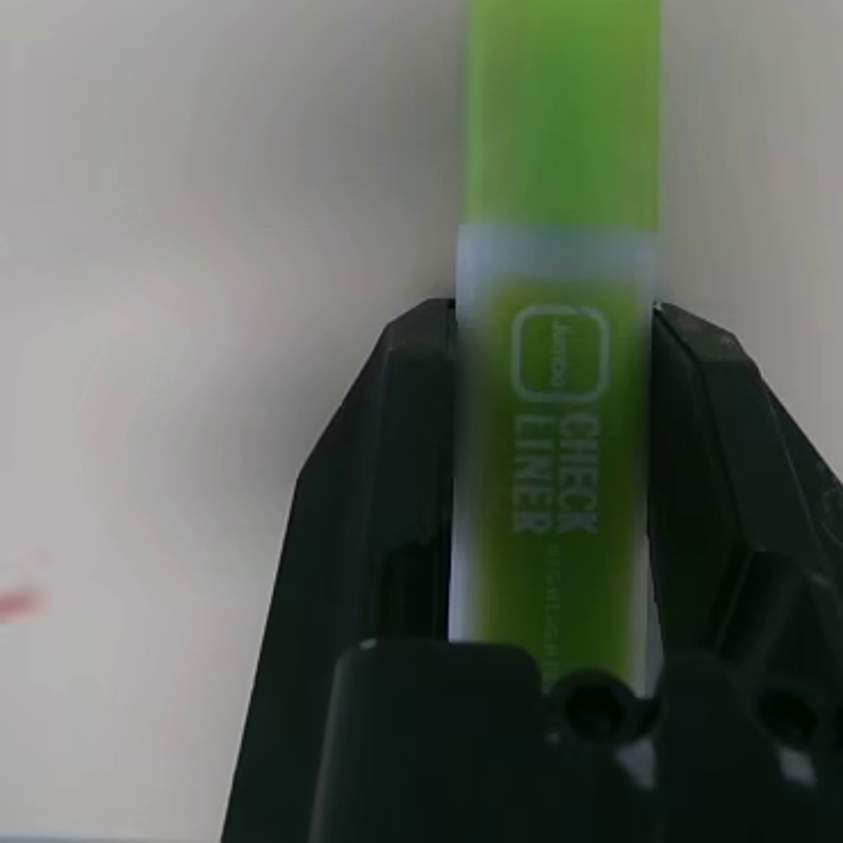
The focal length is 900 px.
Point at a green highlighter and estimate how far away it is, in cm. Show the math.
Pixel: (557, 240)
Edge pixels: (458, 325), (647, 330)
Apparent span = √((647 - 458)² + (330 - 325)²) = 189 px
True span ≈ 2.2 cm
Distance from the camera = focal length × true span / apparent span = 900 × 2.2 / 189 = 10.5 cm
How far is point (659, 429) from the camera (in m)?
0.11
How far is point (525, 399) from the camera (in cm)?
10.6
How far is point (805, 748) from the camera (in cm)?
6.1
